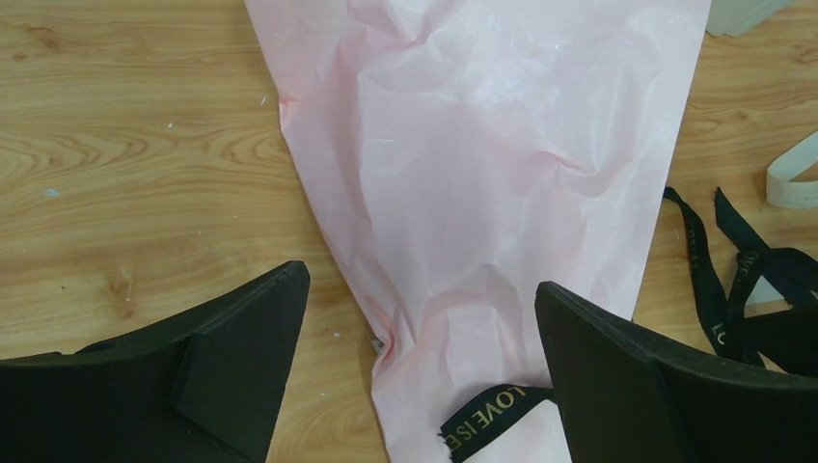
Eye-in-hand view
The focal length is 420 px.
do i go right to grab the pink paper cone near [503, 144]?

Yes.

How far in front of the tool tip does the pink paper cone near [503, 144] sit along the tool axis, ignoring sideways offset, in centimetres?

11.8 cm.

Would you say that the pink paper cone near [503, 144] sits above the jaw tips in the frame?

Yes.

